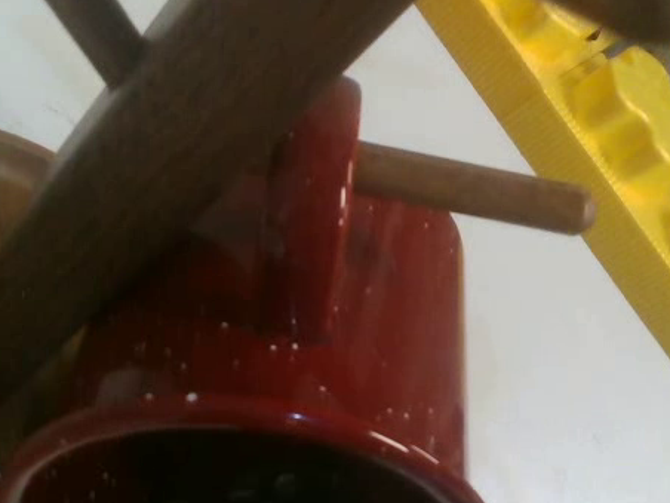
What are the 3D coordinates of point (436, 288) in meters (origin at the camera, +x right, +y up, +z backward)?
(0.022, -0.008, -0.190)

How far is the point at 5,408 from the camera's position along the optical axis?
23.5 cm

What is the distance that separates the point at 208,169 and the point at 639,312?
2.145 feet

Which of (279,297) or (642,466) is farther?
(642,466)

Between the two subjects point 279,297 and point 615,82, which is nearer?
point 279,297

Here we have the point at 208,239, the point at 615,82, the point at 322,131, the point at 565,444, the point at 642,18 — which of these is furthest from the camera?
the point at 615,82

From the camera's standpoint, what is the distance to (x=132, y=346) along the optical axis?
166mm

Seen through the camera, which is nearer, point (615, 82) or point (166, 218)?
point (166, 218)

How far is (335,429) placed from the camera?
0.147 metres

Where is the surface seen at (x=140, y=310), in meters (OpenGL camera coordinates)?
(-0.037, -0.011, -0.172)

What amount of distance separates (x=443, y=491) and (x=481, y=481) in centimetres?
19.1

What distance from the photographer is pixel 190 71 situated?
0.134 metres

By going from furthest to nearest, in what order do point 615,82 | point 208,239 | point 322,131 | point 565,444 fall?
point 615,82
point 565,444
point 208,239
point 322,131

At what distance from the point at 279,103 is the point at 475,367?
248mm

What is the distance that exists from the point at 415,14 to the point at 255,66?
365mm

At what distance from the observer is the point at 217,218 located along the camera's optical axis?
0.578ft

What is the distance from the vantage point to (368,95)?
0.411m

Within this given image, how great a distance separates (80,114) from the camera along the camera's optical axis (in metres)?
0.314

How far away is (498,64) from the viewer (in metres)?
0.733

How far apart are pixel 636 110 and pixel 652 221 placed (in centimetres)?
9.5

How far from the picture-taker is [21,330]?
193 millimetres

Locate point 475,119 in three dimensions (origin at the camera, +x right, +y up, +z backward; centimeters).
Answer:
(7.2, 6.8, -46.0)

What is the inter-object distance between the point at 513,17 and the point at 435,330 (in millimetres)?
606
